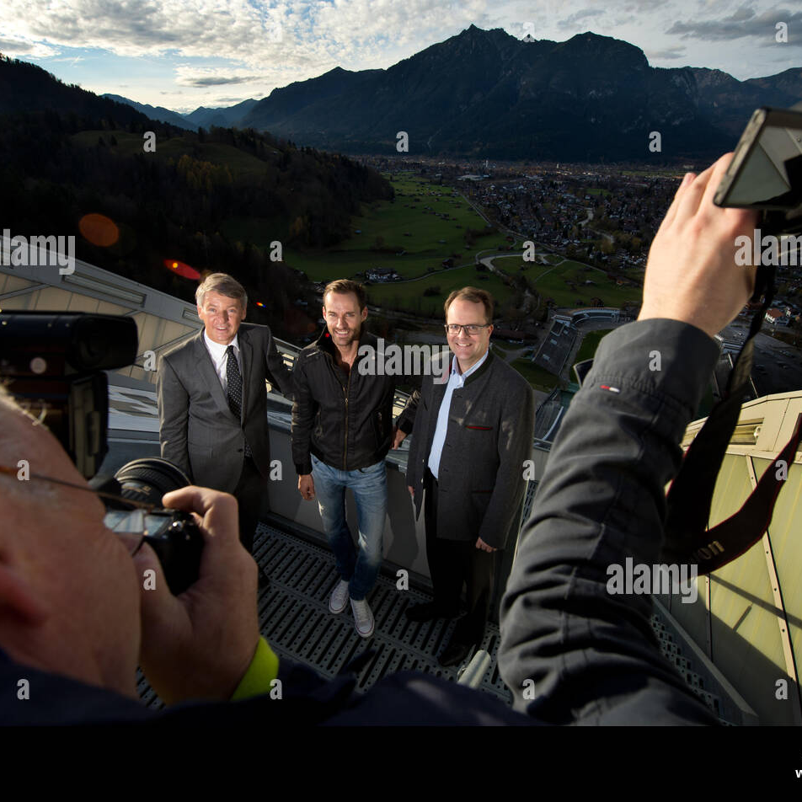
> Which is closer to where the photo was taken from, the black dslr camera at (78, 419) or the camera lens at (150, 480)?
the black dslr camera
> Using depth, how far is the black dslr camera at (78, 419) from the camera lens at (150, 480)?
about 85 millimetres
